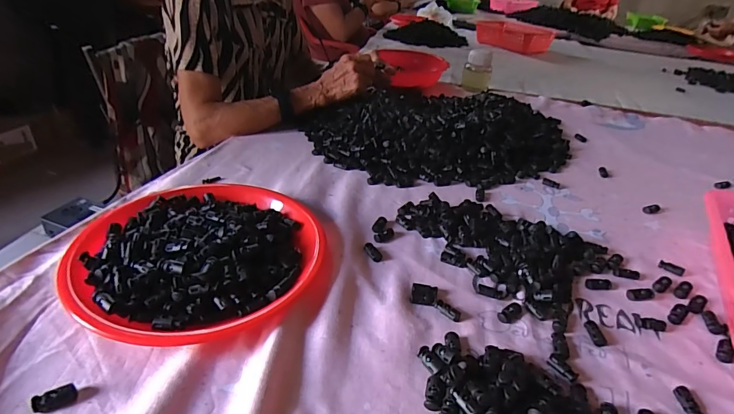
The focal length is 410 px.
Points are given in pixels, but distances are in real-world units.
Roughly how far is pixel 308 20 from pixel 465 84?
654 millimetres

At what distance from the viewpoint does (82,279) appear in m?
0.389

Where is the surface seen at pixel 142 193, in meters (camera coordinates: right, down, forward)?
(-0.308, -0.019, 0.560)

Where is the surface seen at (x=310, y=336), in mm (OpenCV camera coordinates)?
(-52, 120, 376)

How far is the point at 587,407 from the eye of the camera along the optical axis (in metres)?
0.340

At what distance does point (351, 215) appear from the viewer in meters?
0.547

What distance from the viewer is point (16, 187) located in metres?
1.321

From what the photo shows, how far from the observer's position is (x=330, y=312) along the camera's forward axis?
0.399m

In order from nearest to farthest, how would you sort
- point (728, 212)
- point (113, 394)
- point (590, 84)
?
point (113, 394) → point (728, 212) → point (590, 84)

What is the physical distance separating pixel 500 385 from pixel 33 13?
1.873 m

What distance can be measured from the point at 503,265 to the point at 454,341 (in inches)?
5.42

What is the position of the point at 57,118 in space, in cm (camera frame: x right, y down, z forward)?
(-110.5, -31.7, 145.3)

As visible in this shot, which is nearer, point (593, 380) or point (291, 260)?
point (593, 380)

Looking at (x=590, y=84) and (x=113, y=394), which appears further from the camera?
(x=590, y=84)

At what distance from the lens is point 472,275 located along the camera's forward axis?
1.549 feet

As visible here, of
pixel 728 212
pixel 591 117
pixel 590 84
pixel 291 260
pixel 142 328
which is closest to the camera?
pixel 142 328

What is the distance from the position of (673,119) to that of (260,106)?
37.47 inches

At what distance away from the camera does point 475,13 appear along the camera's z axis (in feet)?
6.981

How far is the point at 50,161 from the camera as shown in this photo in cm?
142.2

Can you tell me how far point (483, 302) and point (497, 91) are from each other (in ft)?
2.533

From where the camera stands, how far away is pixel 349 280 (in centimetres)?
43.6

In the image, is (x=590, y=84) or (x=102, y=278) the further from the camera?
(x=590, y=84)

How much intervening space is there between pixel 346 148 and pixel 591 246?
1.266 feet
